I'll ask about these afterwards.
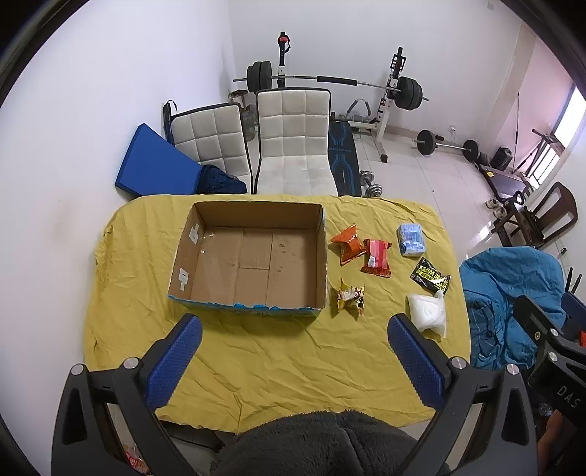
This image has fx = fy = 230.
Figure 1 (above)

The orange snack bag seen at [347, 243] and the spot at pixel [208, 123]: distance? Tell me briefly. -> Close to 86.1 cm.
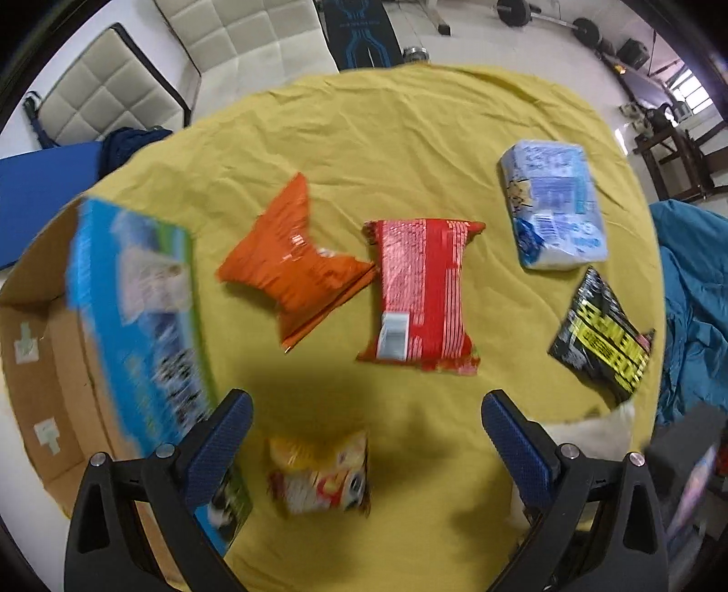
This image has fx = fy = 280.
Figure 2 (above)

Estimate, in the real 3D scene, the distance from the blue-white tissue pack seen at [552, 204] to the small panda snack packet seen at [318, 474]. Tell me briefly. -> Around 23.9 cm, point to point.
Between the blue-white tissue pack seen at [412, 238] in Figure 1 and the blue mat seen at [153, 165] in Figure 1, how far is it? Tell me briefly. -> About 95.9 cm.
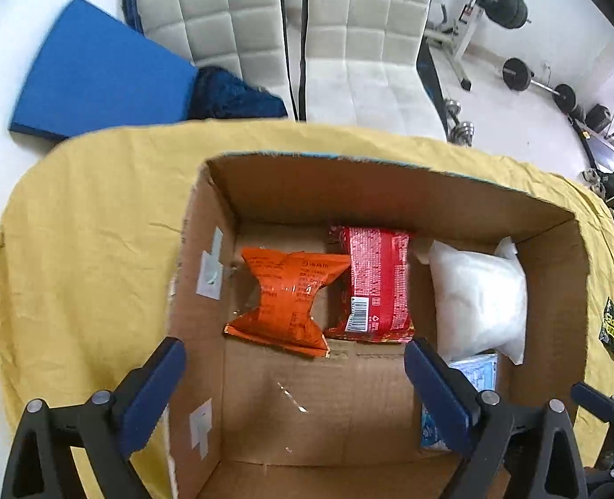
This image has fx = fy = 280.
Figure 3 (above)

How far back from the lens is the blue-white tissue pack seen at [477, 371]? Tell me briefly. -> Depth: 18.8 cm.
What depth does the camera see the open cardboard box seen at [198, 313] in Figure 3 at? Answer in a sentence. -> I'd estimate 16.7 cm.
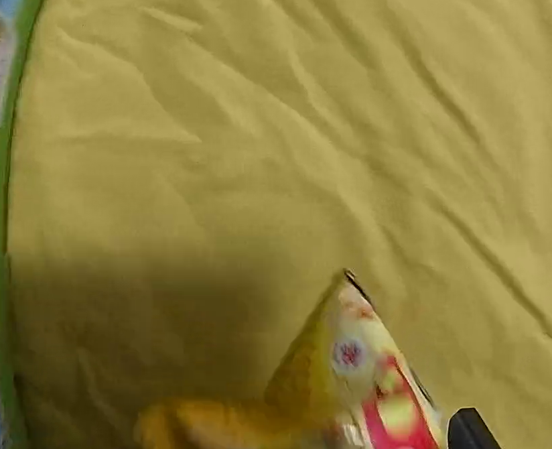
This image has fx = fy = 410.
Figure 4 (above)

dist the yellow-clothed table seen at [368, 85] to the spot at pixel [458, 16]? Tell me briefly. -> ~6.2 cm
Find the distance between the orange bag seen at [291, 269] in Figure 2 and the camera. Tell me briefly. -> Depth: 14.9 cm.
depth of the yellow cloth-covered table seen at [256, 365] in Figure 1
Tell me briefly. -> 44.0 cm or so.
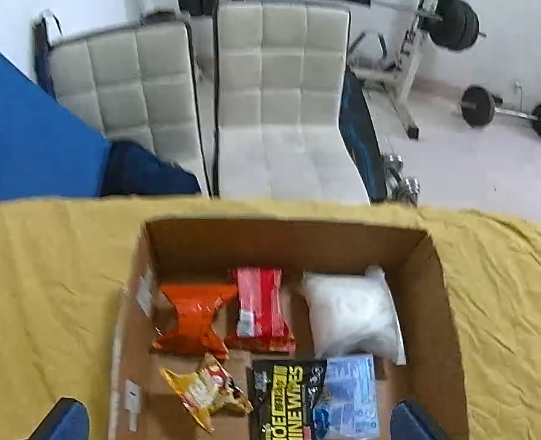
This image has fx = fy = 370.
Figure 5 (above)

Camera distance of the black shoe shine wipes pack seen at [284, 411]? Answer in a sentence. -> It's about 34.2 cm away.
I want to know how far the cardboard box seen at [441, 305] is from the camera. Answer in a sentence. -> That's 36.4 cm.
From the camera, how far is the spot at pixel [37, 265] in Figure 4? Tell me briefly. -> Depth: 15.3 cm.
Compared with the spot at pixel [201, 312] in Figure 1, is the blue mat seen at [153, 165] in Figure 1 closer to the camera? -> No
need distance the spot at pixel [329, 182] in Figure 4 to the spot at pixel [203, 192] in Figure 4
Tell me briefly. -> Just about 4.8 cm.
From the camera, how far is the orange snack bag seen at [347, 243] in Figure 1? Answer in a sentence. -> That's 55.4 cm.
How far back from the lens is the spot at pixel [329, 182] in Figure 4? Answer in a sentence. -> The spot at pixel [329, 182] in Figure 4 sits about 15.7 cm away.
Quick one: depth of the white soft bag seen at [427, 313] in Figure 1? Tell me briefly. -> Somewhere near 45.1 cm.
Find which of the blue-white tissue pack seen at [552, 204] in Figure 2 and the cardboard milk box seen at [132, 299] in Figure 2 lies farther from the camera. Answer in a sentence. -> It's the blue-white tissue pack.
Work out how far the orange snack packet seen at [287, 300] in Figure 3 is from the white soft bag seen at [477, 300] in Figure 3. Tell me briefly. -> Close to 14.9 cm.
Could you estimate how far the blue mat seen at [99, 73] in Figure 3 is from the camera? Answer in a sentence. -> I'd say 31.2 cm.
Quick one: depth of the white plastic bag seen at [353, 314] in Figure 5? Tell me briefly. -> Depth: 37.8 cm.
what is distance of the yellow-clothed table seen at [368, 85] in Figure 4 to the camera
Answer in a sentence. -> The yellow-clothed table seen at [368, 85] in Figure 4 sits about 16.0 cm away.
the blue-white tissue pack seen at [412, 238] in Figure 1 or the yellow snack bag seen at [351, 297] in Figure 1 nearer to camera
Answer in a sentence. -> That would be the yellow snack bag.
